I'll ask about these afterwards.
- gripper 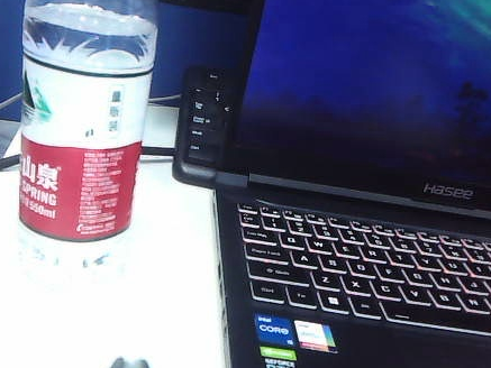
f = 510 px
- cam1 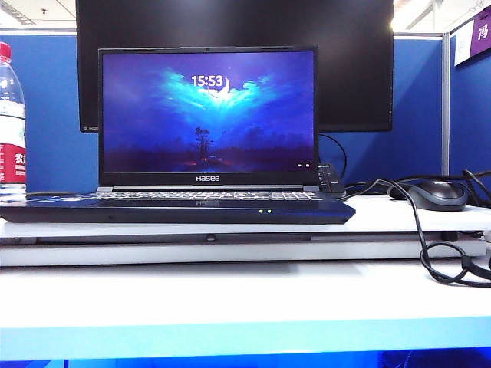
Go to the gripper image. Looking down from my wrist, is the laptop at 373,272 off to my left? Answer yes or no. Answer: No
